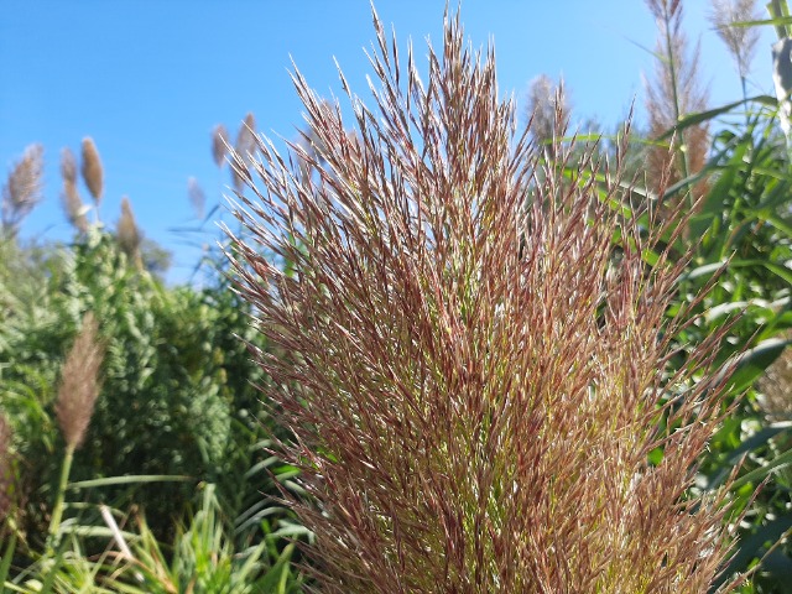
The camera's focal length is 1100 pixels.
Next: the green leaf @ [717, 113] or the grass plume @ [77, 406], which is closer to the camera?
green leaf
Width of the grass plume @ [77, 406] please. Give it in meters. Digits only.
0.107
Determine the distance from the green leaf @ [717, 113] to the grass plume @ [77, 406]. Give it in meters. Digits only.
1.999
